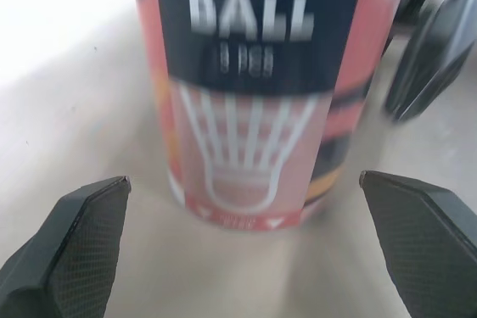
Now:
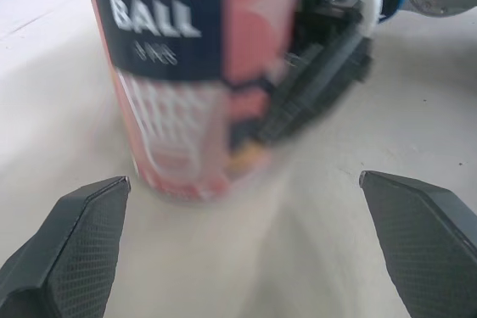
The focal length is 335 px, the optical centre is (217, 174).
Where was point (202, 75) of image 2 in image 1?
moved
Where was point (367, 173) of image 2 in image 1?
on the gripper
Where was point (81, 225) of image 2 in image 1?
on the gripper
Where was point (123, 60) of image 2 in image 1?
moved
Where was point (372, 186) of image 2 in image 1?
on the gripper
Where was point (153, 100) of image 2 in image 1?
moved
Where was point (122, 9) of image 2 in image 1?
moved
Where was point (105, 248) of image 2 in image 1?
on the gripper
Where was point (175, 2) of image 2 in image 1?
moved
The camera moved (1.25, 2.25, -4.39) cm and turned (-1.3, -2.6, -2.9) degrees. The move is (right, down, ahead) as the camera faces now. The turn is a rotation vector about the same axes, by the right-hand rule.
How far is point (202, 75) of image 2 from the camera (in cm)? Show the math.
In image 1: it moved, so can't triangulate
Estimated depth ≈ 9.4 cm
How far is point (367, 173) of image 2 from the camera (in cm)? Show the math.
In image 1: it moves with the camera, so can't triangulate
Estimated depth ≈ 10.0 cm
